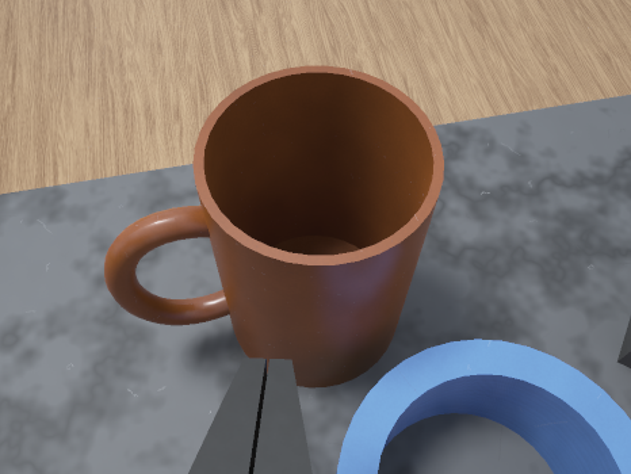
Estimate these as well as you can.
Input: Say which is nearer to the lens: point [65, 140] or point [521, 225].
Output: Point [521, 225] sits closer.
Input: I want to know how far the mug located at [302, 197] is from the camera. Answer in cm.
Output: It's about 25.6 centimeters away.
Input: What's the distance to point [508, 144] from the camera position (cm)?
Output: It's roughly 31.8 centimeters from the lens.
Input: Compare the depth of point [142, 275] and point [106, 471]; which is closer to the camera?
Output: Point [106, 471] is closest.
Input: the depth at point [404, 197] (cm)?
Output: Close to 22.0 centimeters.
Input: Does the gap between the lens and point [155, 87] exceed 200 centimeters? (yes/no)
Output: no
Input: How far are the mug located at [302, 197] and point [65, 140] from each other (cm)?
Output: About 127.0 centimeters, straight-line.
